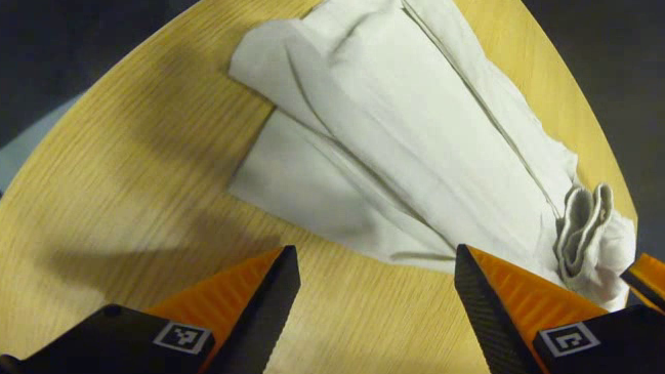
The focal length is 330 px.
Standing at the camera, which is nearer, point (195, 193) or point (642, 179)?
point (195, 193)

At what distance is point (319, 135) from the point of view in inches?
7.59

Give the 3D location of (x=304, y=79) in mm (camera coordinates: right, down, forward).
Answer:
(-18, -71, 183)

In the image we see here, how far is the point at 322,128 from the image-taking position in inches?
7.57

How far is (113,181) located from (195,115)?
2.42 inches

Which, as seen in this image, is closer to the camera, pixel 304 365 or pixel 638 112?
pixel 304 365

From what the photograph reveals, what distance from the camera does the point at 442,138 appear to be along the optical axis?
0.810ft

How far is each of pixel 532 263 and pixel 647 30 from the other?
0.446 m

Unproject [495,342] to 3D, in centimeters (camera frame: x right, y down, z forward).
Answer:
(5.0, 6.3, 8.9)

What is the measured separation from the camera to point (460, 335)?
0.769 ft

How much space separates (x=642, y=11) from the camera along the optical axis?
247 millimetres

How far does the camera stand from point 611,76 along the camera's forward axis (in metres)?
0.402

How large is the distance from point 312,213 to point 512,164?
22.8 cm

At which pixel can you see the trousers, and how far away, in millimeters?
(398,118), 225 millimeters

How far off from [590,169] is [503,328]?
558 mm

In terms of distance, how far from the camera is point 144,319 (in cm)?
8.4

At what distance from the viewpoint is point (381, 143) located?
21.3cm

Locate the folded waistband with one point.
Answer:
[583, 226]

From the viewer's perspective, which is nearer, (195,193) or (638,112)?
(195,193)
